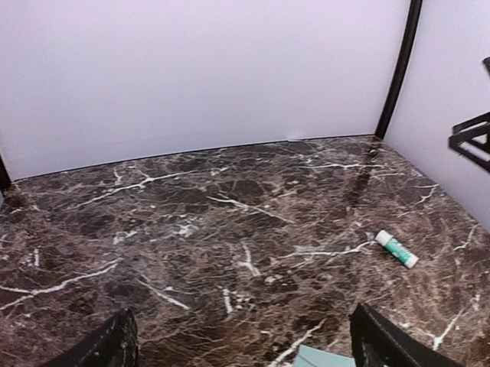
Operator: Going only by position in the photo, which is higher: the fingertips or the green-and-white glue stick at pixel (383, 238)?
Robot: the green-and-white glue stick at pixel (383, 238)
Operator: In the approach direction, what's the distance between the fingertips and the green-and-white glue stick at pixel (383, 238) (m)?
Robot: approx. 0.283 metres
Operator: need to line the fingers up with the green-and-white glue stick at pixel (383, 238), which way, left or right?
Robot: right
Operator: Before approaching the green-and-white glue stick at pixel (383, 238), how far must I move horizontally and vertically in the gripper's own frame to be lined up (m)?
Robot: 0.258 metres to the right, 0.173 metres down
